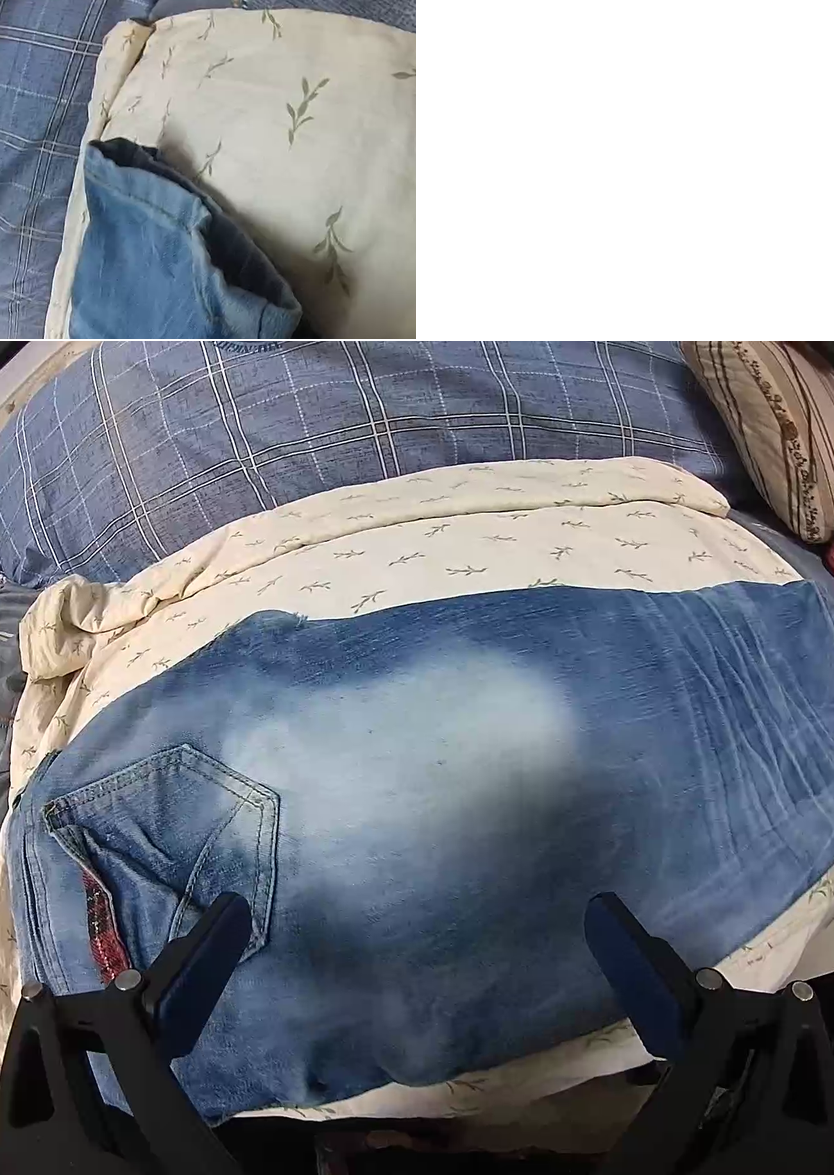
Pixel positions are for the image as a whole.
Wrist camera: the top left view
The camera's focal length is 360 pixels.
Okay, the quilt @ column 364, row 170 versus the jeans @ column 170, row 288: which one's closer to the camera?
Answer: the quilt
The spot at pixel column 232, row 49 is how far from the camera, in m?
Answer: 0.172 metres
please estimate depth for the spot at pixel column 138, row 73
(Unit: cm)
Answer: 30.9 centimetres
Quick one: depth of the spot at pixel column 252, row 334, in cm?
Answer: 9.2 centimetres
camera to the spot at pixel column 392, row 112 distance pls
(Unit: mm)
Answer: 96 millimetres
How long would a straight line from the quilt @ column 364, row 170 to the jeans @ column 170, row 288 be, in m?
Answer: 0.099 metres
